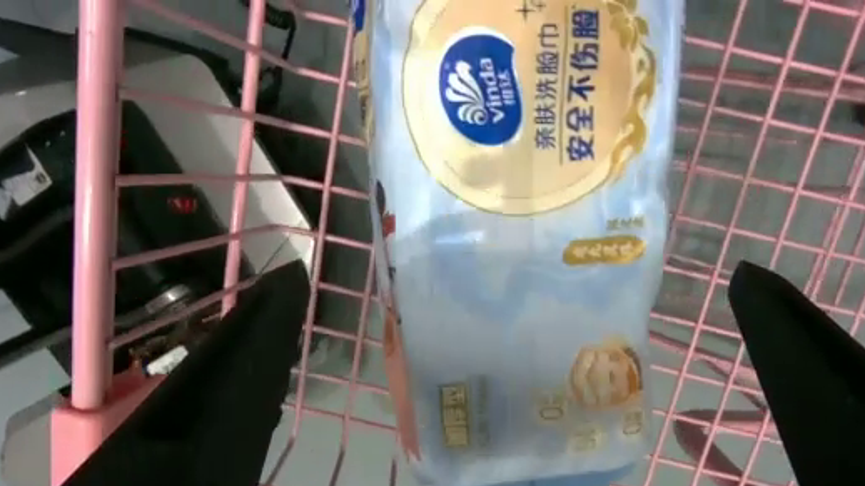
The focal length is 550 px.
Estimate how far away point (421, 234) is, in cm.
14.3
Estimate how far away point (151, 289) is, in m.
0.736
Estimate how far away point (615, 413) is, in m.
0.154
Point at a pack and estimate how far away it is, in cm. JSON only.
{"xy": [516, 251], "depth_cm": 14.3}
